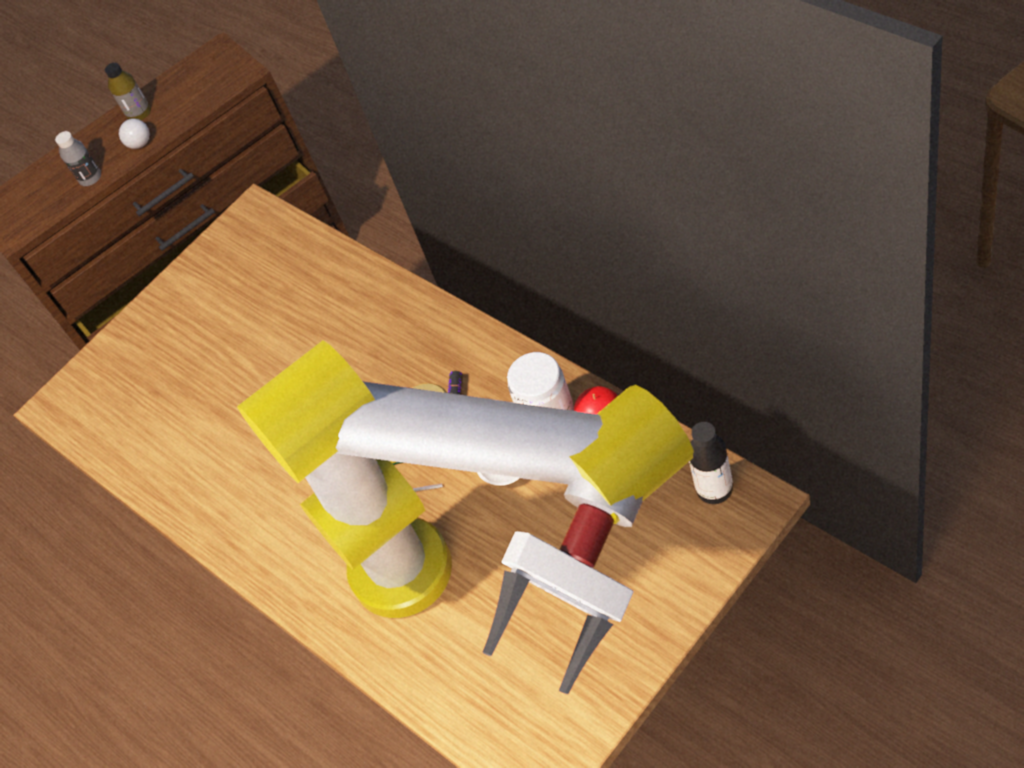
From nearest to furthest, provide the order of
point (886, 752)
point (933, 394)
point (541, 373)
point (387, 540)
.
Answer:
1. point (387, 540)
2. point (541, 373)
3. point (886, 752)
4. point (933, 394)

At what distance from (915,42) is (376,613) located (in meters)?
0.99

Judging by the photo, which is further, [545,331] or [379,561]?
[545,331]

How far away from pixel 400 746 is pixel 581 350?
2.660ft

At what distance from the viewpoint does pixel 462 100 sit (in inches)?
90.14

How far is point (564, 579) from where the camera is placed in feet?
5.06

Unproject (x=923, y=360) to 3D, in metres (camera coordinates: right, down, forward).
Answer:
(0.567, -0.032, 1.961)

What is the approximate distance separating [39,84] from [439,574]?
2529 mm

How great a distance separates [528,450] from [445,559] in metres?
0.41

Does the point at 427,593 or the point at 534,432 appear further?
the point at 427,593

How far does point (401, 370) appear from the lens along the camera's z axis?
2136 millimetres

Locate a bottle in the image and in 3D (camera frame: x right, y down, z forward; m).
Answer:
(710,465), at (0.253, 0.104, 1.814)

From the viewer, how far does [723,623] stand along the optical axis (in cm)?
255.7

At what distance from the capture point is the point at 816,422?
2.31 meters

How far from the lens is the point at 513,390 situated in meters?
1.92

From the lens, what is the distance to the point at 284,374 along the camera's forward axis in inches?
60.27

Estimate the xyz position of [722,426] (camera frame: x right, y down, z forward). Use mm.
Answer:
(380, 77, 2567)

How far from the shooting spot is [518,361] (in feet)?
6.38
